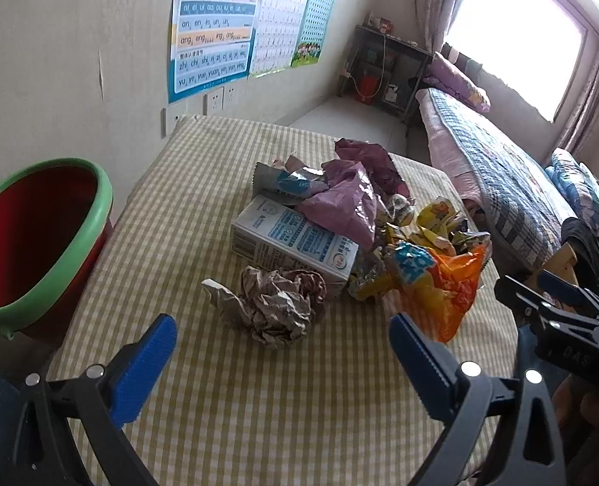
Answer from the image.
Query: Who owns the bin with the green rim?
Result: Can't tell from the photo.
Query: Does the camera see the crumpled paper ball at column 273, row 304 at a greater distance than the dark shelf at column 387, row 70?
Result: No.
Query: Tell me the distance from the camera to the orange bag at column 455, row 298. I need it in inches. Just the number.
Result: 8.4
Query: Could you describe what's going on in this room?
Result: A table with a checked cloth holds a small carton and a pile of crumpled, colorful wrappers, with a green-rimmed bin to the left. Behind it are wall charts, a dark shelf and a bed under a bright window. Gripper jaws with blue pads reach in from the bottom of the view.
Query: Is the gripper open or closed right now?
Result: The gripper is open, with its jaws spread wide apart.
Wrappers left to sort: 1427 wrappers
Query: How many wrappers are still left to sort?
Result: There are 1427 wrappers left to sort.
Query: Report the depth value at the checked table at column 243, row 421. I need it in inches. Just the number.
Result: 6.1
